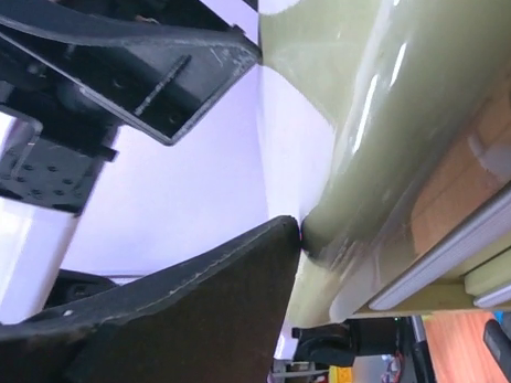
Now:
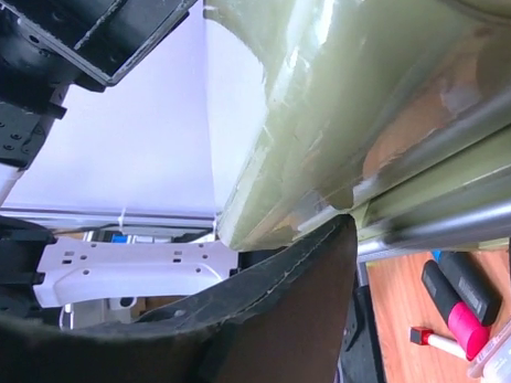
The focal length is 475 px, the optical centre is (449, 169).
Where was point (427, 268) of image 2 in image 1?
[489, 329]
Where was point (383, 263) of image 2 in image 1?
[440, 319]
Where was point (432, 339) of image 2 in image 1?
out of view
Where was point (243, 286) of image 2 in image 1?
on the gripper
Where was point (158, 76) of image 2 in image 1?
[213, 143]
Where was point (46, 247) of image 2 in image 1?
hidden
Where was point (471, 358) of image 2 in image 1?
out of view
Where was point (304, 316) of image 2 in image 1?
on the gripper
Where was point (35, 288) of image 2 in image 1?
hidden
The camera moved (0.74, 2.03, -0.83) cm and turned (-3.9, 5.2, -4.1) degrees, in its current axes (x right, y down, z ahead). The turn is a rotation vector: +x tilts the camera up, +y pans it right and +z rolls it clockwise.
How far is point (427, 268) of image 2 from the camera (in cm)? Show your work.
Match in image 1: (489, 329)
Lens distortion: small
With the camera's turn undone = (489, 329) rotated by (3.9, -5.2, 4.1) degrees = (435, 294)
Shift in y = 294 - 268 = 26 px
Pixels from centre = 294 - 169 = 125 px
Depth = (focal length * move down - pixels from centre * move ahead) / shift = (475 * 2.03 - 125 * (-0.83)) / 26 = (964.25 - (-103.75)) / 26 = 1068 / 26 = 41.1 cm
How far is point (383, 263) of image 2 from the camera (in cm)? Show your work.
Match in image 1: (440, 319)
Lens distortion: small
With the camera's turn undone = (440, 319) rotated by (3.9, -5.2, 4.1) degrees = (388, 282)
Shift in y = 282 - 263 = 19 px
Pixels from centre = 282 - 169 = 113 px
Depth = (focal length * move down - pixels from centre * move ahead) / shift = (475 * 2.03 - 113 * (-0.83)) / 19 = (964.25 - (-93.79)) / 19 = 1058.04 / 19 = 55.7 cm
